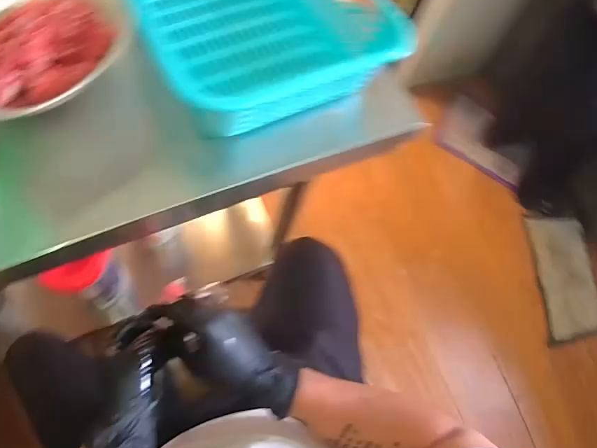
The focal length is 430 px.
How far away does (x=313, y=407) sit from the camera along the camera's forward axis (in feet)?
1.315

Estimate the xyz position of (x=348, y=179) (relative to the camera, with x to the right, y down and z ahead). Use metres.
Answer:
(0.161, -0.143, 1.379)

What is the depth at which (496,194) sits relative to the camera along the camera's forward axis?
148.2cm

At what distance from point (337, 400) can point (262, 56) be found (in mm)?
393

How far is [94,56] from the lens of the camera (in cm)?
39.0

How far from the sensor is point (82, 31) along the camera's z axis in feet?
1.293

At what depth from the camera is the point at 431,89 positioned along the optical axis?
1.512 metres

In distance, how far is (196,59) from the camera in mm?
475

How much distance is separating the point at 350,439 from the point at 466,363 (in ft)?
3.071

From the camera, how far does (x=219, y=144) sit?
18.49 inches

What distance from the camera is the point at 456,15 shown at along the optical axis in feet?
3.993

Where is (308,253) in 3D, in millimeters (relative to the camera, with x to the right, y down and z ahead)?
(17, 47, 695)

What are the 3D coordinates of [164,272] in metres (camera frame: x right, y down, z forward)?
(-0.363, 0.133, 1.126)

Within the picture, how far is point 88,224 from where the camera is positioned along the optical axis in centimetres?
45.0
